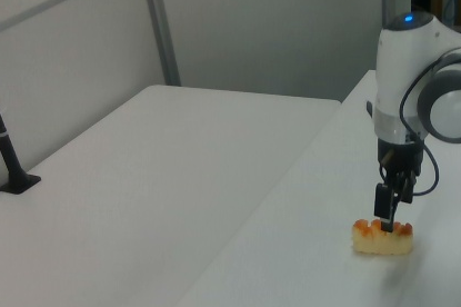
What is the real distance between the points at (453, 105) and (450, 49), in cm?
11.7
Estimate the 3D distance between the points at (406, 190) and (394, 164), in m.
0.132
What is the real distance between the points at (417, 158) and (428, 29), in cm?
20.9
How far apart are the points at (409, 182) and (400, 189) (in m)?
0.083
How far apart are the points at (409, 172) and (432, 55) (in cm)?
22.2
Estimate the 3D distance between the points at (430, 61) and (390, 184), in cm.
20.5
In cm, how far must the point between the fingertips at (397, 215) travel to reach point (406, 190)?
4.9
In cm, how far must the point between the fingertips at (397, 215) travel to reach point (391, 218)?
5.8
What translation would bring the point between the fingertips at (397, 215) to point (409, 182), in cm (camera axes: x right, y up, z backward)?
2.2, 5.7, -0.2
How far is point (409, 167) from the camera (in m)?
1.077
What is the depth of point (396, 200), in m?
1.110
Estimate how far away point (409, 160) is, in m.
1.069
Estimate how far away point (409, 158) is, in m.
1.066
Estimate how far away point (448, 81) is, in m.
0.884
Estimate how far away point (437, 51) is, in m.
0.959
